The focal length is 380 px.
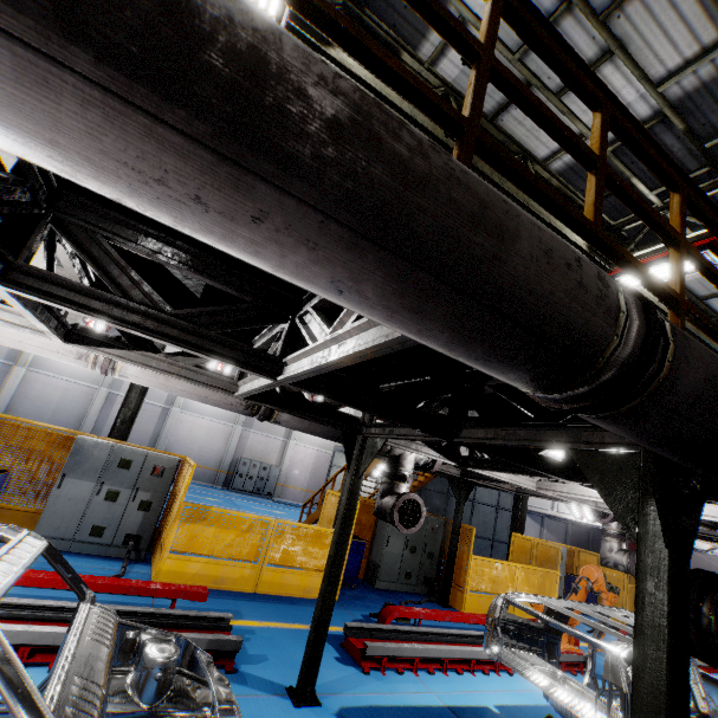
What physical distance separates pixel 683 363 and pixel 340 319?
1.65 meters

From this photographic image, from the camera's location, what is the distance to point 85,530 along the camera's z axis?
306 inches

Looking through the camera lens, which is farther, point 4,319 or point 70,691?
point 4,319

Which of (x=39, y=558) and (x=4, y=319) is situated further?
(x=39, y=558)

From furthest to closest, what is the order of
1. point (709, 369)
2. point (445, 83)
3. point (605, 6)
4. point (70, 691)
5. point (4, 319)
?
1. point (445, 83)
2. point (605, 6)
3. point (4, 319)
4. point (70, 691)
5. point (709, 369)

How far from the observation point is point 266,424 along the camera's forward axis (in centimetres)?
2664

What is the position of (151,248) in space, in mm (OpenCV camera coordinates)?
(-1603, -849, 2955)

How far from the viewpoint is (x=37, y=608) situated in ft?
15.5

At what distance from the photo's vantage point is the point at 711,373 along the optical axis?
4.64 feet

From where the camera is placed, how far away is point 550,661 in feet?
17.7

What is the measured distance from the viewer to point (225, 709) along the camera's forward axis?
2773 mm

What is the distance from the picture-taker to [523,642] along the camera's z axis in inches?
205

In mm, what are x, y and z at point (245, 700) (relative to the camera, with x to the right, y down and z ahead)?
(-1350, 4067, 4434)

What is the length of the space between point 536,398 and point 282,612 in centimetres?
782

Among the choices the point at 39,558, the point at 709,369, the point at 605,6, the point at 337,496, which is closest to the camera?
the point at 709,369

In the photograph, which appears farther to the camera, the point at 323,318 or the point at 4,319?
the point at 4,319

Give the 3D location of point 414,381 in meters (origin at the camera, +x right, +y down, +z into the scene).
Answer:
(0.74, 0.30, 5.05)

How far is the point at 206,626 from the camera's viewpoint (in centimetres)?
537

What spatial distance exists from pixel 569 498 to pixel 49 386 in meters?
25.6

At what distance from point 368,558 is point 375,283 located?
40.1 feet

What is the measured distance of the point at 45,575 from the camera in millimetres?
4946

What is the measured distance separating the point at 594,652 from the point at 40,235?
867cm

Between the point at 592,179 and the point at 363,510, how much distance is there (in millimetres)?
10974
